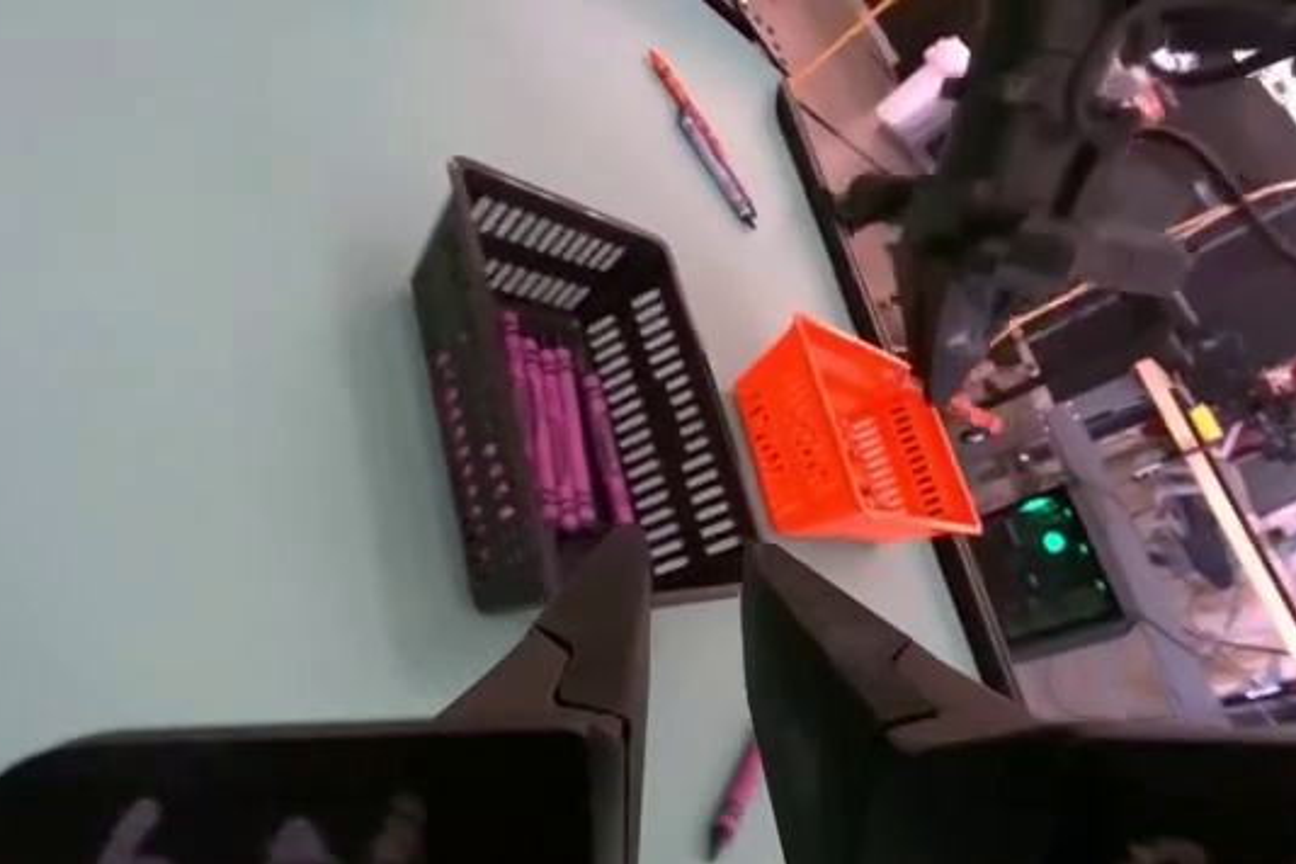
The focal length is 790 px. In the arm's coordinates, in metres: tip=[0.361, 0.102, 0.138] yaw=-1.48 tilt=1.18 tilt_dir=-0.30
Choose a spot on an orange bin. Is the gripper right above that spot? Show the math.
Orange bin: at (797, 389)
Where the gripper would land: (293, 774)
Gap right in the image ~ 0.186 m
Gap up in the image ~ 0.212 m
Image right, in the arm's axes = (cos(yaw), sin(yaw)) = (cos(-1.48), sin(-1.48)) = (0.091, -0.996)
Image up, in the arm's axes = (-sin(yaw), cos(yaw)) = (0.996, 0.091)
Move = gap right * image right + gap up * image up = 0.186 * (0.091, -0.996) + 0.212 * (0.996, 0.091) = (0.228, -0.166) m
New position = tip + move = (0.361, 0.102) + (0.228, -0.166) = (0.589, -0.064) m
Length of the move = sqrt(0.228**2 + (-0.166)**2) = 0.282 m
Lined up (within 0.02 m)? 0.282 >= 0.02, so no
